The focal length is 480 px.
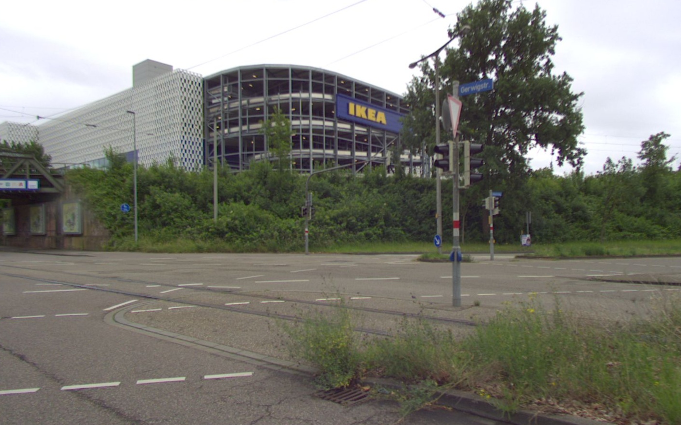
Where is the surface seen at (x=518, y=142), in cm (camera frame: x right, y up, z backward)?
(1441, 547, -3865)

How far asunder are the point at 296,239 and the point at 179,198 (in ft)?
37.7

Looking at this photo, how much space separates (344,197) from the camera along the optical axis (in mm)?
40926

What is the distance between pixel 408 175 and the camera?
5063 centimetres

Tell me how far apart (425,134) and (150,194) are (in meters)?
23.7

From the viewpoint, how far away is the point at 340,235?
3732 cm

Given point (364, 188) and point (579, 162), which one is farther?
point (364, 188)

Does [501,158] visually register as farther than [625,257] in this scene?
Yes

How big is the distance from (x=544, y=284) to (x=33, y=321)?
12.8 metres

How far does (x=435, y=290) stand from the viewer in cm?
1221

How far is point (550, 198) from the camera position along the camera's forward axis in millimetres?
49900

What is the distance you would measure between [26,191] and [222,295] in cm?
4145

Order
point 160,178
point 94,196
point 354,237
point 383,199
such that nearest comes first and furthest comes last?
1. point 354,237
2. point 94,196
3. point 160,178
4. point 383,199

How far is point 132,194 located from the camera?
1594 inches

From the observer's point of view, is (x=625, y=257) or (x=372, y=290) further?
(x=625, y=257)

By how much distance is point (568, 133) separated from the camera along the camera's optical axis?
42927 mm

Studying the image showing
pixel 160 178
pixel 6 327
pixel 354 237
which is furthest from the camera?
pixel 160 178

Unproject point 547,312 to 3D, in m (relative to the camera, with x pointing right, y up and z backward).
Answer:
(3.78, -1.79, -8.62)

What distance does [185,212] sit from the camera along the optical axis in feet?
125

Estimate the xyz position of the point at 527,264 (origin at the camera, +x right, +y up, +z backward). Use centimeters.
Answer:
(860, -234, -2178)

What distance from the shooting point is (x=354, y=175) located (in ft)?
154

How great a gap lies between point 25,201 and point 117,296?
50348mm

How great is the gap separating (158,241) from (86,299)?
25.7m
